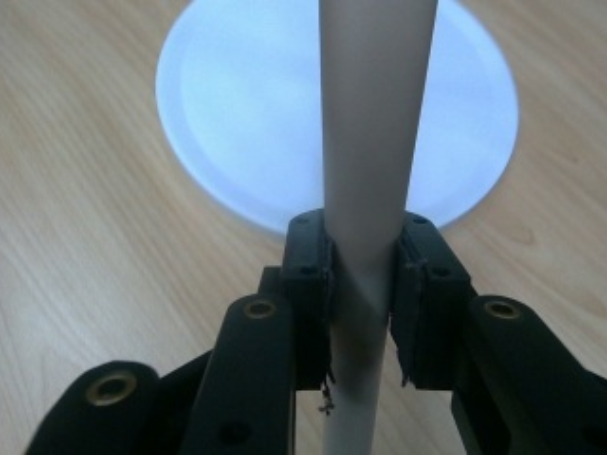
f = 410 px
How far does pixel (387, 306) lie from the point of view of this shot (m)?
0.096
Pixel (249, 54) closer than 0.6 meters to the lens? Write 1 for yes and 0 for no.
1
Pixel (391, 416) and pixel (238, 357): which is further from the camera?
pixel (391, 416)
